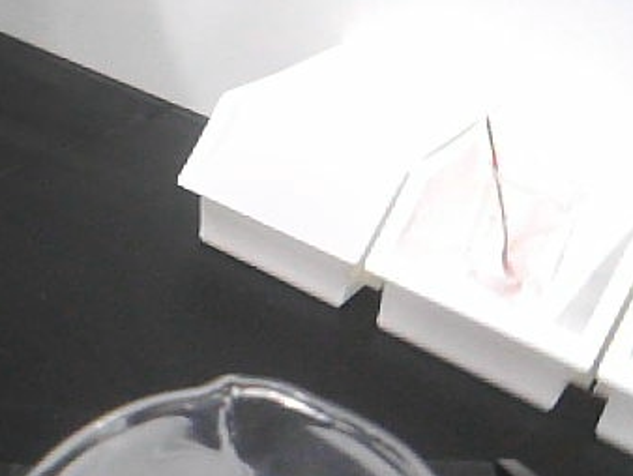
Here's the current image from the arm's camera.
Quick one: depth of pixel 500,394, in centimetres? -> 61.7
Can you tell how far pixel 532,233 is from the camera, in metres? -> 0.710
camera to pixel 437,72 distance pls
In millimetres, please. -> 803
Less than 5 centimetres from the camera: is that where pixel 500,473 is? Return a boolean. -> false
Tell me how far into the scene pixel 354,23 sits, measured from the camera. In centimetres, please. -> 82.2
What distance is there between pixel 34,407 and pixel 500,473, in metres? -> 0.447
